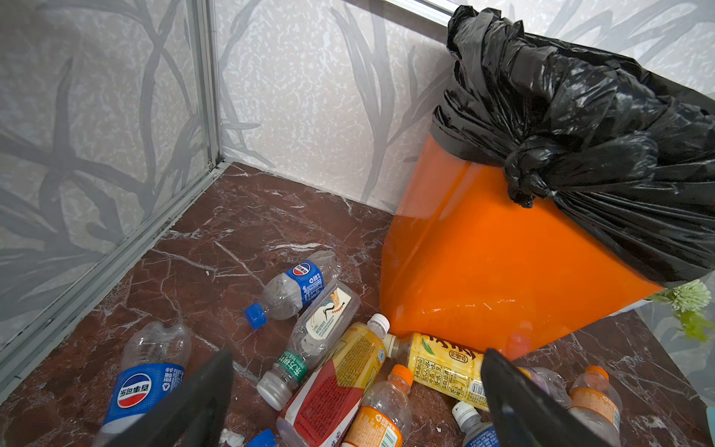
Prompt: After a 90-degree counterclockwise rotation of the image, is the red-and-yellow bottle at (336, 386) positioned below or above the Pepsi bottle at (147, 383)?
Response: above

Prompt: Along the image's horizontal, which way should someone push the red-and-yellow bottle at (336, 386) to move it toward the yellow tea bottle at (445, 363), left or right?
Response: right

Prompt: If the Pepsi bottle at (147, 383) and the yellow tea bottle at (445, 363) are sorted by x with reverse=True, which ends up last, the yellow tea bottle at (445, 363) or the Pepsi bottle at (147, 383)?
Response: the Pepsi bottle

